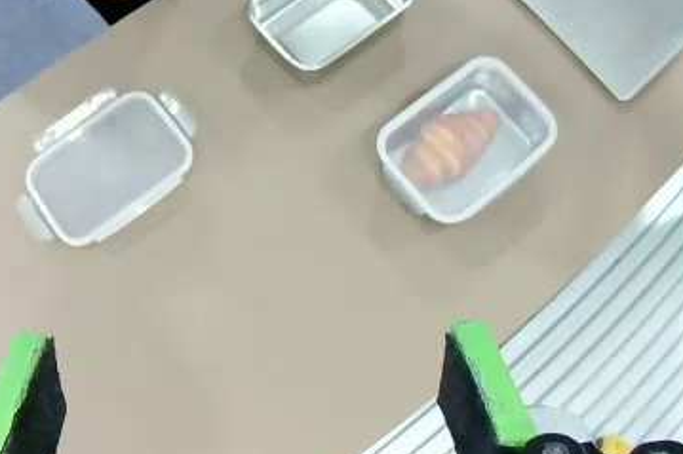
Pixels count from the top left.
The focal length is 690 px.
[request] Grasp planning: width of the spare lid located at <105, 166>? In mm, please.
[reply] 198 mm
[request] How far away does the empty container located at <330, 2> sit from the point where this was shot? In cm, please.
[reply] 87 cm
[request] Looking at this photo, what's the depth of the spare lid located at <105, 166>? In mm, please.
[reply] 800 mm
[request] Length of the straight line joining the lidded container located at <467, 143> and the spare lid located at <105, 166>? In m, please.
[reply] 0.42 m
